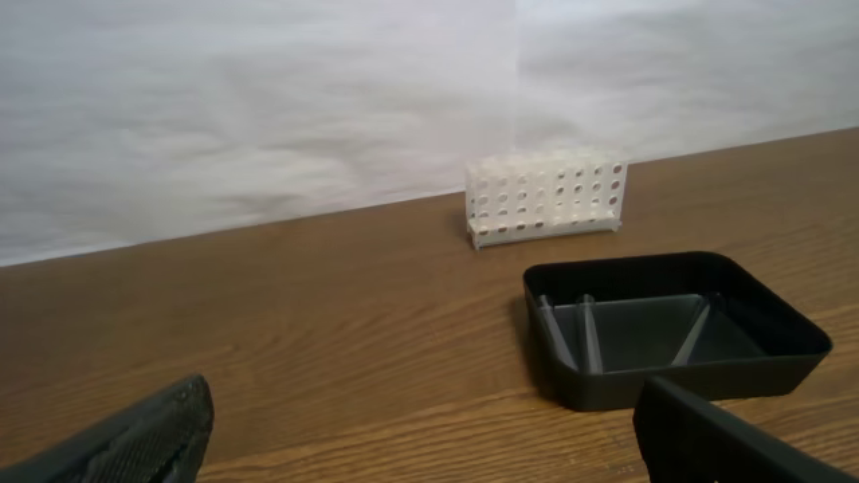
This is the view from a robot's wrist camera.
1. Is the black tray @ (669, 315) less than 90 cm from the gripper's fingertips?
yes
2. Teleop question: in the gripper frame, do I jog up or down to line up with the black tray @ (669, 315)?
down
